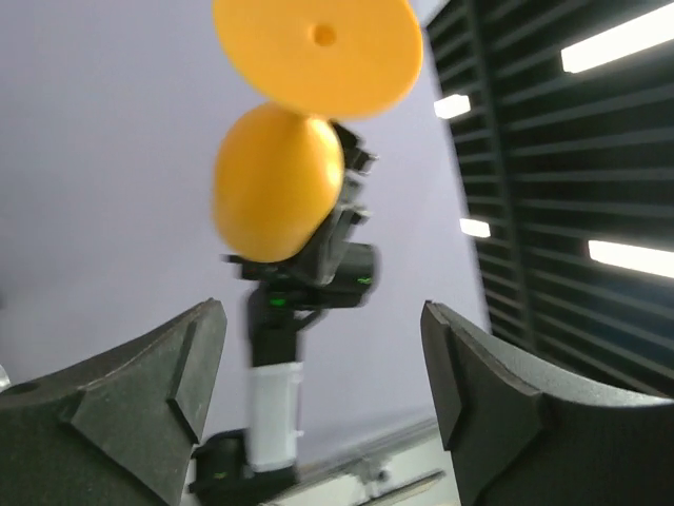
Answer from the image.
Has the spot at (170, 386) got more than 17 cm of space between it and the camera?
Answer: no
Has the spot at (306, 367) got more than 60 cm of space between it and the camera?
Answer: yes
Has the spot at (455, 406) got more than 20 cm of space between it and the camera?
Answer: no
